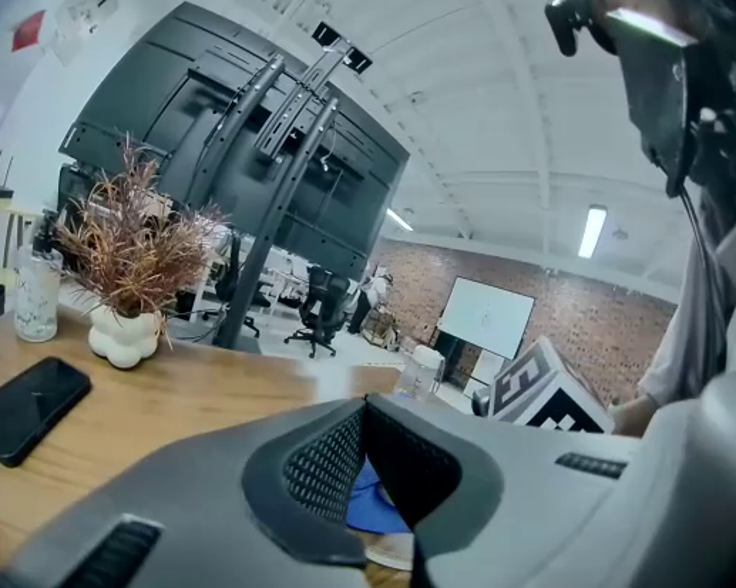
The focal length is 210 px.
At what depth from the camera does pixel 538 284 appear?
2.933m

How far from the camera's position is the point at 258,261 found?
0.536 m

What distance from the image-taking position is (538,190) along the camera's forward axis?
2022 millimetres

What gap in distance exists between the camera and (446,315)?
306.5cm

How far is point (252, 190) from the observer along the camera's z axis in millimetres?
547

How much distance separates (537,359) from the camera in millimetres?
128

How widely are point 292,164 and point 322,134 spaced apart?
13.4 centimetres

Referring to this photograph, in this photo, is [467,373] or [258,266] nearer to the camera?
[258,266]

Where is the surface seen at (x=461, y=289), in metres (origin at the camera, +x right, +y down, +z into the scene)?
(1.387, -0.063, 3.031)

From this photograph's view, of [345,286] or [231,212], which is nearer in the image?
[231,212]

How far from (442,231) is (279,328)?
340.8 centimetres

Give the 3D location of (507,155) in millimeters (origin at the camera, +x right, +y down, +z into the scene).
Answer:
(1508, -1487, 1851)

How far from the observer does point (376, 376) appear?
0.626 m

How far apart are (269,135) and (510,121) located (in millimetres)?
2162

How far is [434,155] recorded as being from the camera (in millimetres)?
2386

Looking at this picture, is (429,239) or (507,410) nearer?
(507,410)

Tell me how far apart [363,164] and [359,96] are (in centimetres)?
184.4
